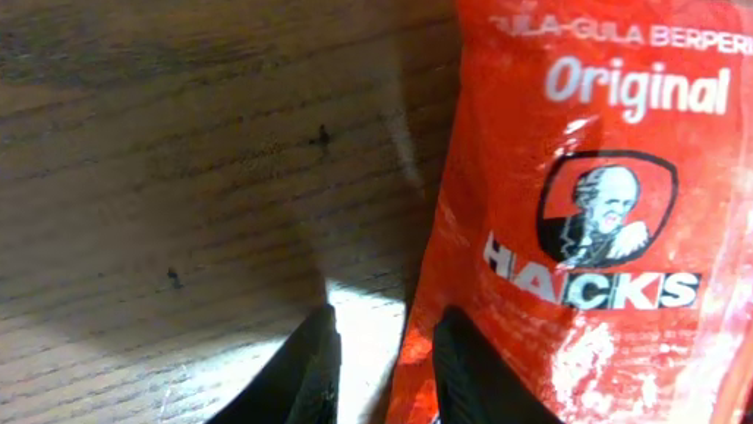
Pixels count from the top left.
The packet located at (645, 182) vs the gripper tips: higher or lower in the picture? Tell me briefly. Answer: The packet located at (645, 182) is higher in the picture.
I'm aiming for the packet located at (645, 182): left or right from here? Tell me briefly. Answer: Relative to the gripper, the packet located at (645, 182) is on the right.
